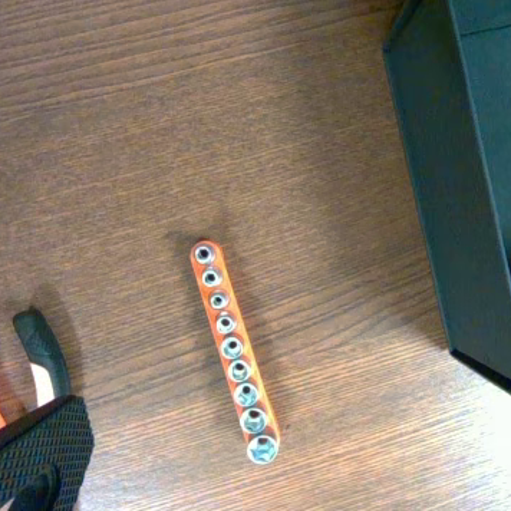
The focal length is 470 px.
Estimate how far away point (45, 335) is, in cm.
24.2
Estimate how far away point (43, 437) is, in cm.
7.9
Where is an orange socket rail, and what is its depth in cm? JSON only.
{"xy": [207, 259], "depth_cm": 24.0}
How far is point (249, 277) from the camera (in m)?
0.260
